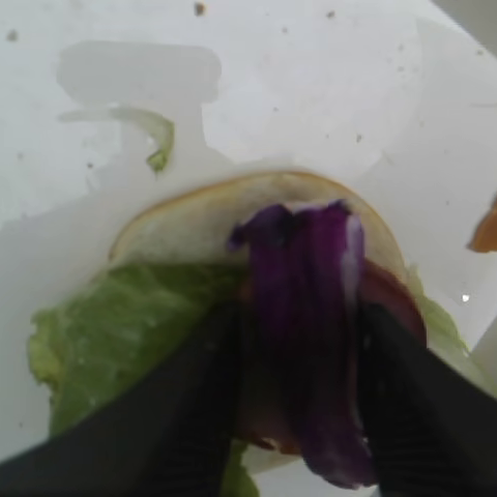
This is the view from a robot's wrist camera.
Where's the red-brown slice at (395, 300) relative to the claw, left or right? That's right.
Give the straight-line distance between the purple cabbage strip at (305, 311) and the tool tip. Estimated at 1.7 cm.
